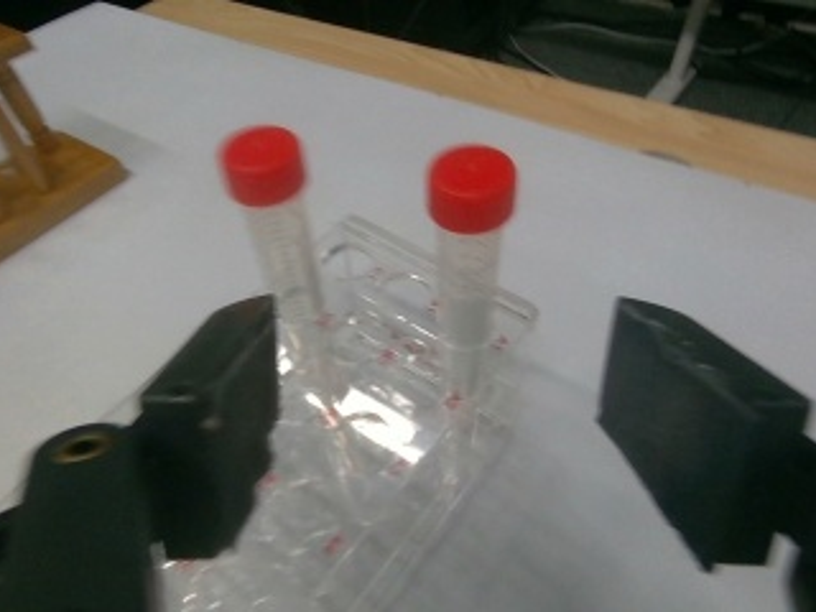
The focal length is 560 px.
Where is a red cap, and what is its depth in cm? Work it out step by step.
Location: (473, 172)
Edge pixels: (471, 146), (471, 233)
Apparent size = 233 - 146 = 87 px
Real size: about 2.1 cm
Depth = focal length * real size / apparent size = 560 * 2.1 / 87 = 13.5 cm
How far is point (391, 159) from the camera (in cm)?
34.6
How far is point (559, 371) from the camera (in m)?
0.237
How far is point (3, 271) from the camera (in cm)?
30.1
